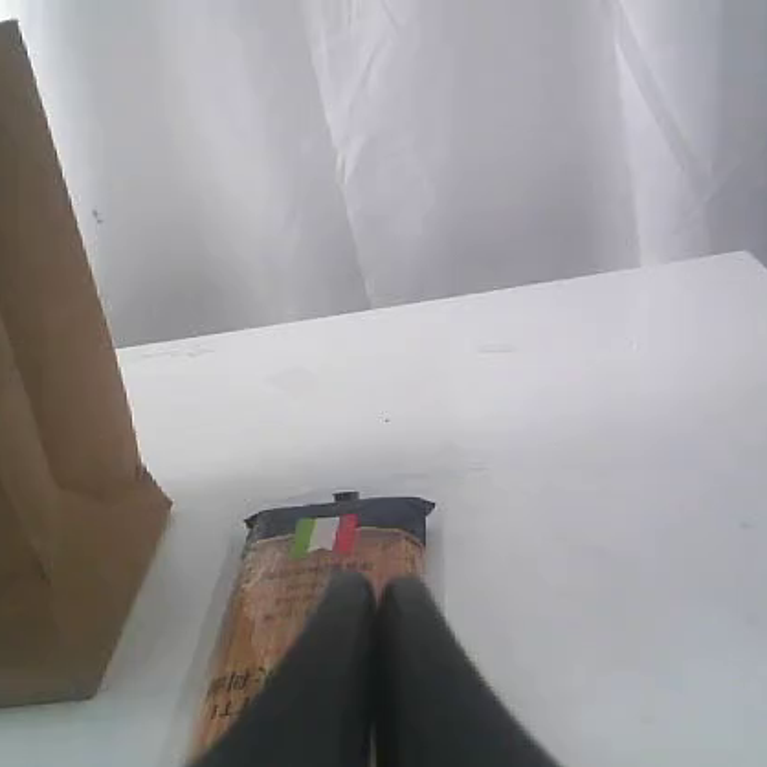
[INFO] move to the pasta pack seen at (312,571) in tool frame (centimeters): left by 2.4 / down by 14.7 / forward by 26.1
